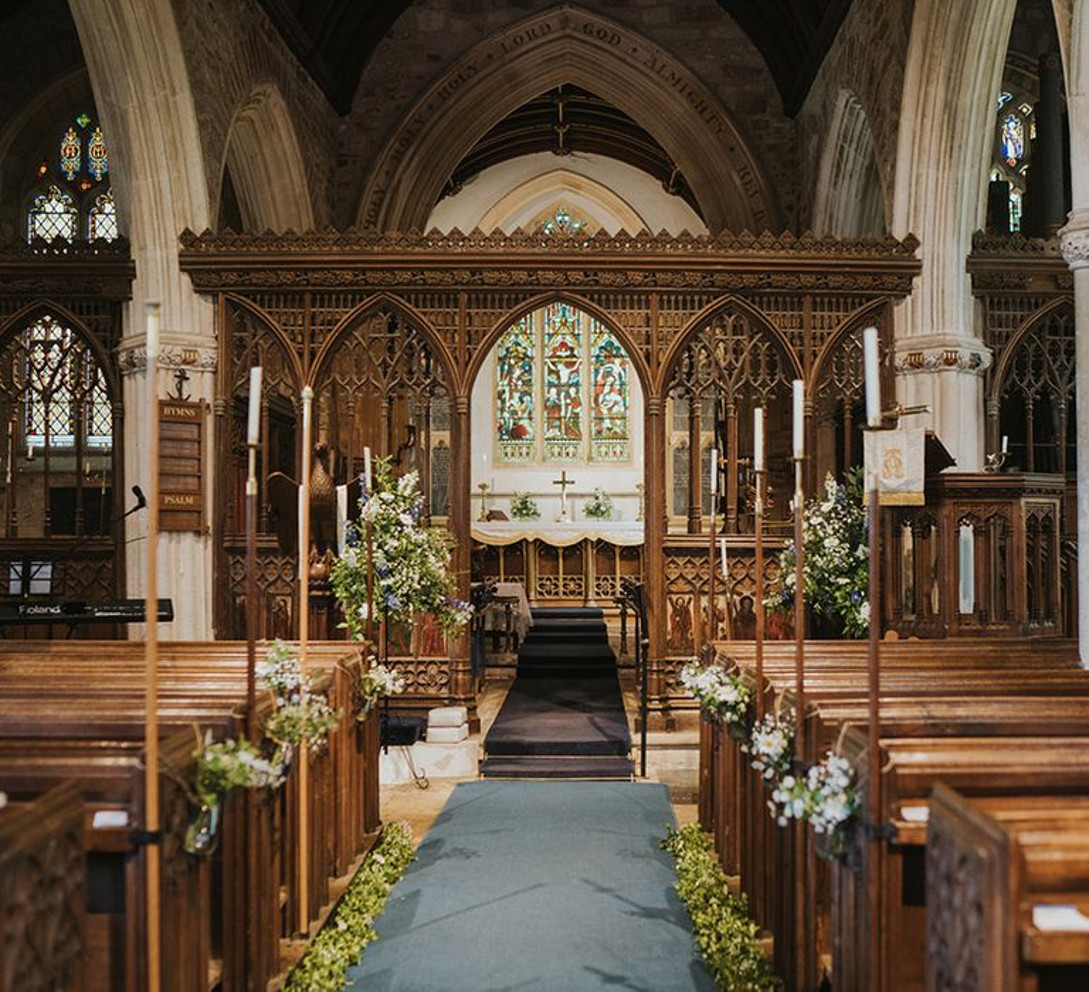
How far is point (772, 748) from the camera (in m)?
3.057
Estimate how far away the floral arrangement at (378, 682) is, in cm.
461.3
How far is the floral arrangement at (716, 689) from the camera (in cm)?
383.3
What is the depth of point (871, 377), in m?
2.521
